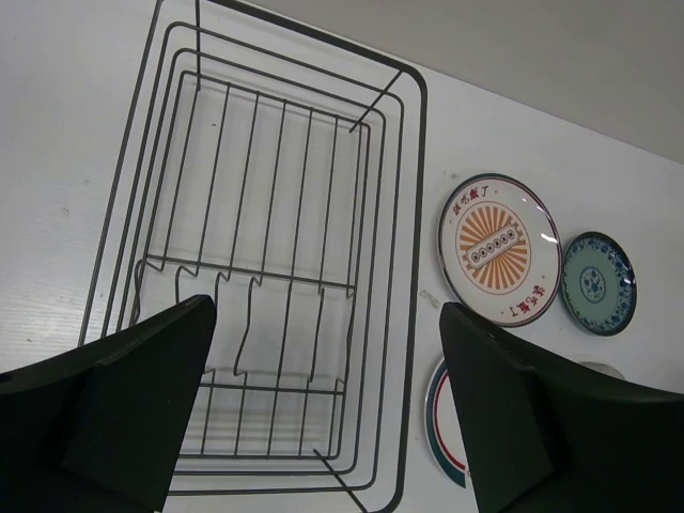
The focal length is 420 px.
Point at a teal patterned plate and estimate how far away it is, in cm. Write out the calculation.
Location: (600, 283)
Edges: (599, 233), (599, 333)
Size in the image = 333 - 233 = 100 px
True size ~ 14.8 cm
Distance = focal length * true size / size in the image = 420 * 14.8 / 100 = 62.2 cm
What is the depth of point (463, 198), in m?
0.55
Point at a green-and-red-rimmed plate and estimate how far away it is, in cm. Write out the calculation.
Location: (442, 428)
Edges: (431, 378), (454, 481)
Size in the image = sqrt((454 - 431)**2 + (481 - 378)**2) = 106 px
True size ~ 11.6 cm
Distance = focal length * true size / size in the image = 420 * 11.6 / 106 = 46.0 cm
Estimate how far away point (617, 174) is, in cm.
67.5
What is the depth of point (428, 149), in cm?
54.2
